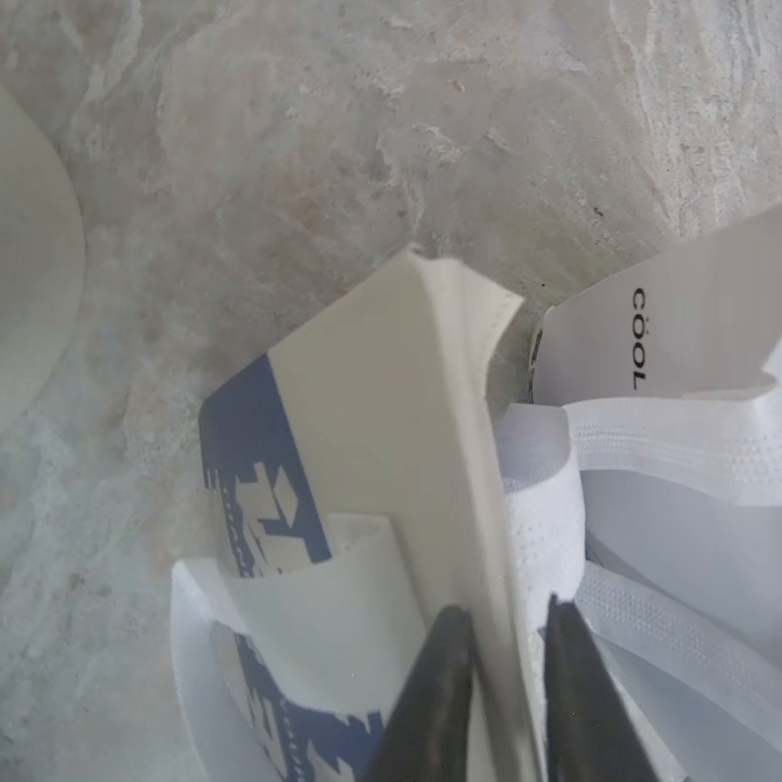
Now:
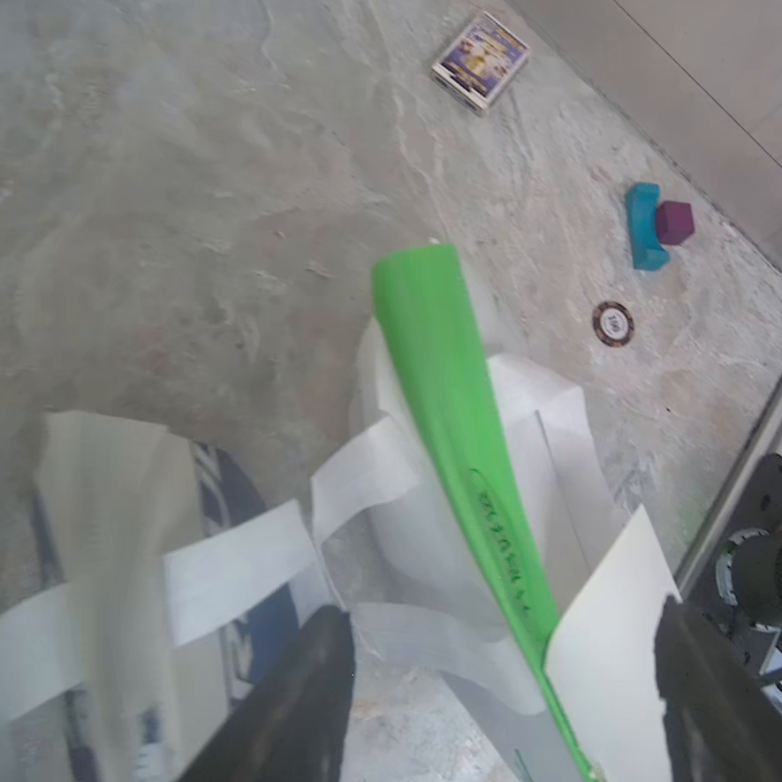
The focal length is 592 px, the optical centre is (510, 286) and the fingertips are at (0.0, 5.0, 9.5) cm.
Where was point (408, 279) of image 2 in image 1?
out of view
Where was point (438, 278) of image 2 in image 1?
out of view
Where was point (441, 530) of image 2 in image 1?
out of view
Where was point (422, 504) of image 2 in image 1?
[767, 519]
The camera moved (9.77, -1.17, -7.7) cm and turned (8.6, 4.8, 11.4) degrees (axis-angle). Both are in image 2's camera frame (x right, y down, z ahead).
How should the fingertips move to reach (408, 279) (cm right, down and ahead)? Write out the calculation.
Same point in image 1: out of view, so can't triangulate
Depth ≈ 19.3 cm
Right of the camera = (x - centre x) * depth / focal length = (408 - 510) * 19.3 / 592 = -3.3 cm
Down from the camera = (y - centre y) * depth / focal length = (279 - 286) * 19.3 / 592 = -0.2 cm
Offset = (right, down, depth) - fingertips = (-3.3, -0.2, 19.3) - (0.0, 5.0, 9.5) = (-3.3, -5.2, 9.8) cm
If I closed now, would that point be between the fingertips? no
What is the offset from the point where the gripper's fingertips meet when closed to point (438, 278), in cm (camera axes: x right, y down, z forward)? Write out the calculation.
Same point in image 1: out of view, so can't triangulate
Depth ≈ 19.6 cm
Right of the camera = (x - centre x) * depth / focal length = (438 - 510) * 19.6 / 592 = -2.4 cm
Down from the camera = (y - centre y) * depth / focal length = (278 - 286) * 19.6 / 592 = -0.3 cm
Offset = (right, down, depth) - fingertips = (-2.4, -0.3, 19.6) - (0.0, 5.0, 9.5) = (-2.4, -5.3, 10.1) cm
If I closed now, would that point be between the fingertips? no
